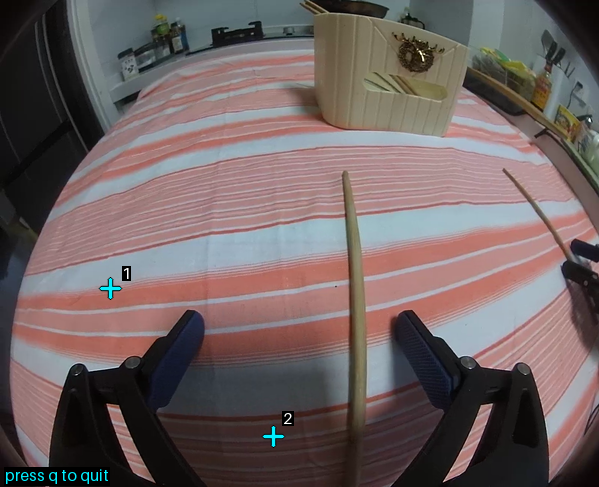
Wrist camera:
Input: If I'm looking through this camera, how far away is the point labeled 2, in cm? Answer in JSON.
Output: {"value_cm": 7.8}
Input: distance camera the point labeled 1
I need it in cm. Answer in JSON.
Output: {"value_cm": 12.0}
